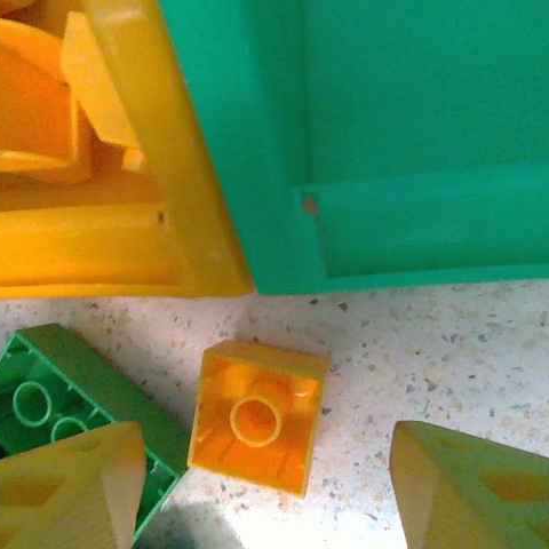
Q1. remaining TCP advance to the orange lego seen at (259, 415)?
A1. 2.1cm.

